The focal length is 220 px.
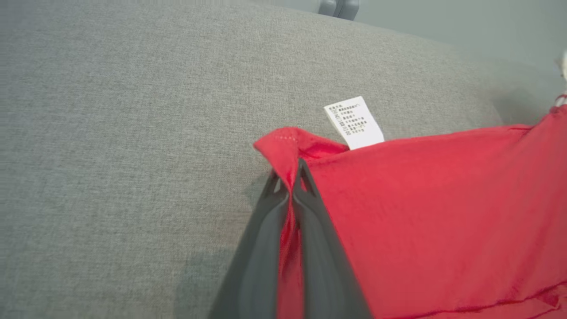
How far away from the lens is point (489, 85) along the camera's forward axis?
26.6 cm

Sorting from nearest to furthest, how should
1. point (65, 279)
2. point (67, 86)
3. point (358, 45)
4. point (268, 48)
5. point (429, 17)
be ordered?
point (65, 279) → point (67, 86) → point (268, 48) → point (358, 45) → point (429, 17)

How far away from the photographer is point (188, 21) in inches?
8.14

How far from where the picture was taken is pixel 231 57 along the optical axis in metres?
0.193

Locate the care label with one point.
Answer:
(353, 123)

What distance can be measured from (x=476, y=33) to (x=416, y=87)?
2.136 ft

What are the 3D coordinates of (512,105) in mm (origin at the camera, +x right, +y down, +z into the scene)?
(284, -54, 256)

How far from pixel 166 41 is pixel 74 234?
163mm

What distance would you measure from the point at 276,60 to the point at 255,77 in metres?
0.031

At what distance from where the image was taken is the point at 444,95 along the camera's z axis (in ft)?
0.758

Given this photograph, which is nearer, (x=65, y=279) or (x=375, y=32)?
(x=65, y=279)

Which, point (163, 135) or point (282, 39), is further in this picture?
point (282, 39)

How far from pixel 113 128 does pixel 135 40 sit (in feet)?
0.294

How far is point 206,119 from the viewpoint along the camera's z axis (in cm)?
16.1

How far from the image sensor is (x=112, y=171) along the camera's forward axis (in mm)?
133

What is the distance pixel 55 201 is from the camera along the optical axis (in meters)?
0.121

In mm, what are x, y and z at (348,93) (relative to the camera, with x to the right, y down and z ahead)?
(59, -52, 200)

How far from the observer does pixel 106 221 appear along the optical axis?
12.1 cm
